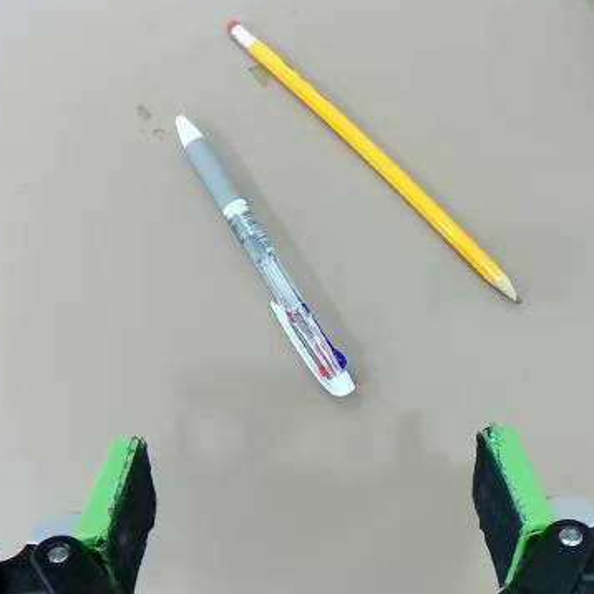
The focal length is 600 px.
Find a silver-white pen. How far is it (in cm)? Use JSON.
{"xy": [262, 256], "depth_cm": 24.7}
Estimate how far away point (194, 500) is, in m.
0.246
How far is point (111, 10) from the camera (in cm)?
28.1
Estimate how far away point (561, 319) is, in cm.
23.1
